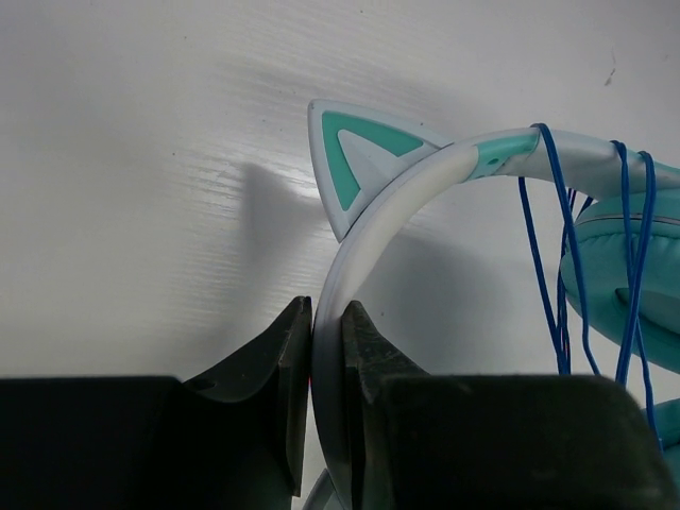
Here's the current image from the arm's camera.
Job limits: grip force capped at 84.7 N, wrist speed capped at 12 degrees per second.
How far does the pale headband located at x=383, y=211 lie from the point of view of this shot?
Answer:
12.6 cm.
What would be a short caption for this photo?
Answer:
Gripper holding cat-ear headphones
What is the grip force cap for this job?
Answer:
The grip force is capped at 84.7 N.
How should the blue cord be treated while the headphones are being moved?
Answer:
Keep its loose loops clear of the gripper so they don't snag.
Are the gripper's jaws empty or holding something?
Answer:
Holding something
